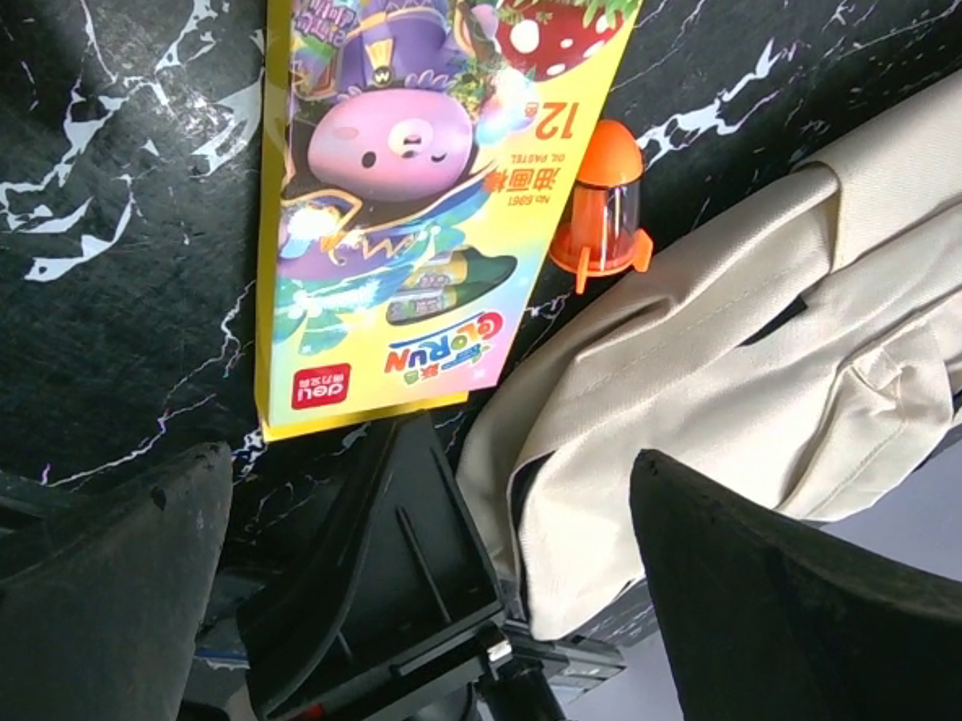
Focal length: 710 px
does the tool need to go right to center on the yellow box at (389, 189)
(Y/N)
N.

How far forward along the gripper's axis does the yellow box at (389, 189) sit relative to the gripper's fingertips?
7.3 centimeters.

